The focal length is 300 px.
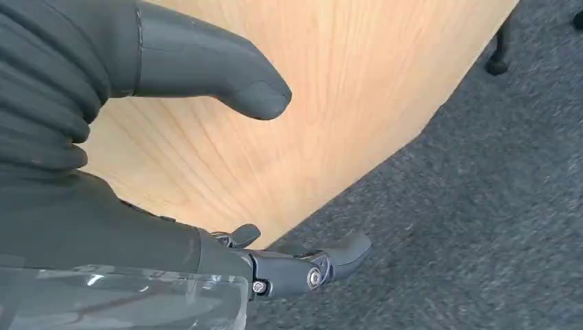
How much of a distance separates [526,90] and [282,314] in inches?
38.89

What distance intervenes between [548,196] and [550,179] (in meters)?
0.05

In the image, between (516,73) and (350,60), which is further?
(516,73)

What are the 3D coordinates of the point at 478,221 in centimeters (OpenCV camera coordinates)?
(48.1, 14.1, 76.2)

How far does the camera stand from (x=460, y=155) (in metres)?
0.84

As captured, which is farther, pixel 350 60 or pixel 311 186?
pixel 311 186

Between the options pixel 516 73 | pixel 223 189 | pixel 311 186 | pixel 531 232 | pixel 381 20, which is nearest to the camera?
pixel 381 20

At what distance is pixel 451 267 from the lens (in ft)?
2.37

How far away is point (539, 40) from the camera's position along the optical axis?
1.00 meters

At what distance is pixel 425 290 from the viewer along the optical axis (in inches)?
27.74

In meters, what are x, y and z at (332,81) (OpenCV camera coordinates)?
(0.042, -0.088, 0.306)

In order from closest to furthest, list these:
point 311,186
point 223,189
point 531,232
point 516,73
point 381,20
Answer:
point 381,20
point 223,189
point 311,186
point 531,232
point 516,73

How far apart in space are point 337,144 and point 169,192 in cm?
28.2

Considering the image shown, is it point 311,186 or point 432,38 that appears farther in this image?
point 311,186

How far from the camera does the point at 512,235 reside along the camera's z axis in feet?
2.44

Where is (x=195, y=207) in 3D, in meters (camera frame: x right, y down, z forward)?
(-0.110, 0.047, 0.339)

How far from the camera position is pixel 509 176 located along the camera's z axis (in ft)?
2.65

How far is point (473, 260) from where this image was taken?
0.72 metres

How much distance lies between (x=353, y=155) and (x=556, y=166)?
2.120 feet

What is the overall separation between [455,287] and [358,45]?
26.38 inches

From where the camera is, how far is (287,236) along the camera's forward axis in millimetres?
772

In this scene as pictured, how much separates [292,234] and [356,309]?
0.23 meters

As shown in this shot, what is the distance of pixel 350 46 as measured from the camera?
275 millimetres
